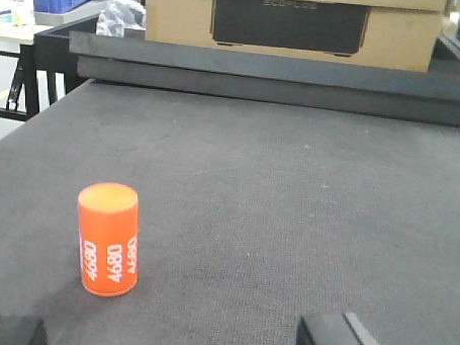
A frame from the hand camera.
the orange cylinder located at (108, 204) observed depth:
383 millimeters
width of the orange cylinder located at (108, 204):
45 millimeters
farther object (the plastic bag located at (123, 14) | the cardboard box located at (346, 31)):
the plastic bag
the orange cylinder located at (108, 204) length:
91 millimeters
